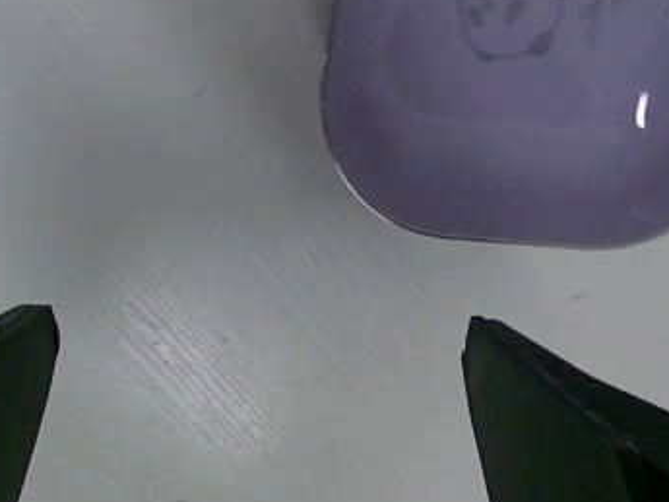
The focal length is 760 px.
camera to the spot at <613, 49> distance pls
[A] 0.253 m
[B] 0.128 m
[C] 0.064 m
[A]
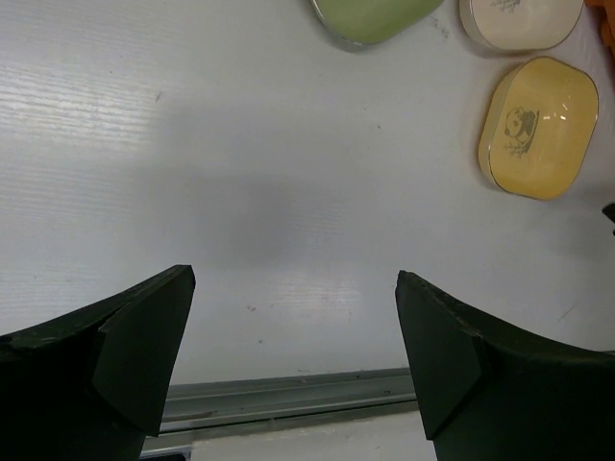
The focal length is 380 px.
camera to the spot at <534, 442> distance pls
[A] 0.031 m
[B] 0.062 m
[B]
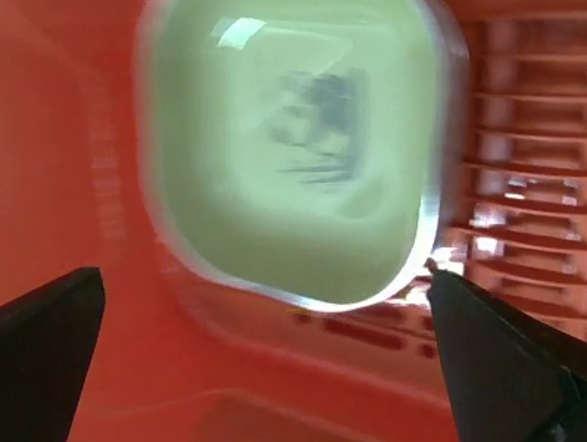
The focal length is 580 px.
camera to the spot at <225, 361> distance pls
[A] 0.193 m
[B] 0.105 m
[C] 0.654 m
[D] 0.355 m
[D]
